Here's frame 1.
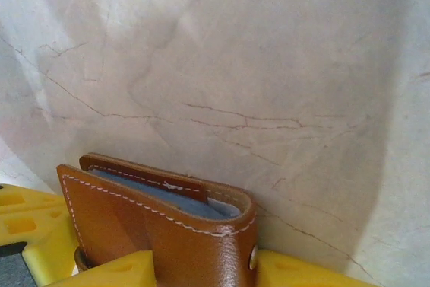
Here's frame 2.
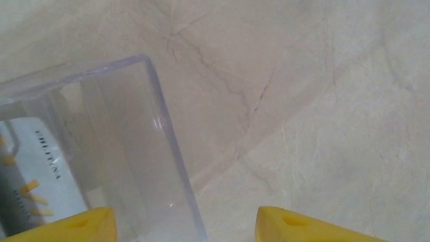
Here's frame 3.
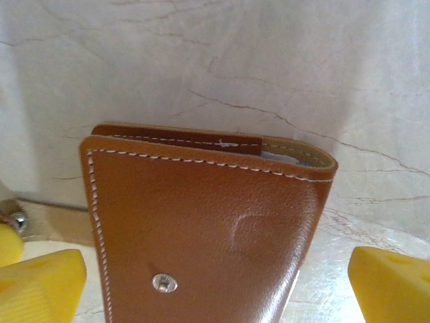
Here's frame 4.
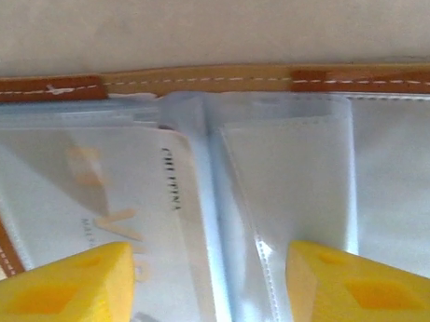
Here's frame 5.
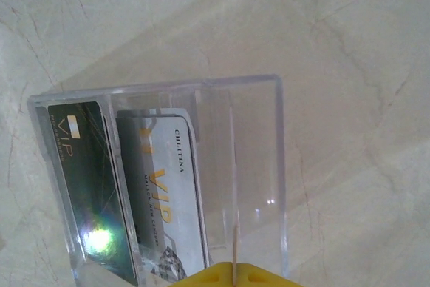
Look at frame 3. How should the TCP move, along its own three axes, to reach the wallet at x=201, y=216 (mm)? In gripper coordinates, the offset from the fingertips to the wallet at x=201, y=216 is 4 mm left, 23 mm up and 4 mm back.
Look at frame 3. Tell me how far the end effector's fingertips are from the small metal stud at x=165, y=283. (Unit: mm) Straight-line range from the fingertips to the small metal stud at x=165, y=283: 21 mm.
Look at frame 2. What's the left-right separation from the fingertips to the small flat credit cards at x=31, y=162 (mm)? I need to move sideways to line up with the small flat credit cards at x=31, y=162, and the move is 52 mm left.
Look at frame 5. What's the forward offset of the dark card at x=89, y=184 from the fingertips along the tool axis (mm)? Counting only the direction the gripper points, the dark card at x=89, y=184 is ahead of the jaw tips by 55 mm.
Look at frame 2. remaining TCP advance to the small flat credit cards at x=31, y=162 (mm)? The gripper's remaining advance to be level with the small flat credit cards at x=31, y=162 is 15 mm.
